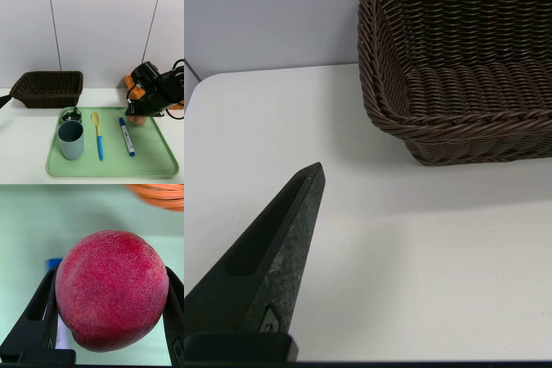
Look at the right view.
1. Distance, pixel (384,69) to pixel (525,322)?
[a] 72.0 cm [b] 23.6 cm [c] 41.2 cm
[b]
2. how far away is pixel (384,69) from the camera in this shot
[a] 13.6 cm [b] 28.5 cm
[b]
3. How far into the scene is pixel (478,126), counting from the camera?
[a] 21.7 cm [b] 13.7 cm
[a]
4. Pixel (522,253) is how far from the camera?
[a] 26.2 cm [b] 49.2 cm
[a]
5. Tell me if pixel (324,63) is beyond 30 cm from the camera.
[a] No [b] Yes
[b]
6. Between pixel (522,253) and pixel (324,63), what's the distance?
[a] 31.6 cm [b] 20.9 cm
[a]
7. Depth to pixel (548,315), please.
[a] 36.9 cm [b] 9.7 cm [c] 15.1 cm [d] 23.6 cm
[d]
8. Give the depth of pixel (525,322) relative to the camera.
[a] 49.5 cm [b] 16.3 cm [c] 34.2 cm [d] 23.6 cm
[d]
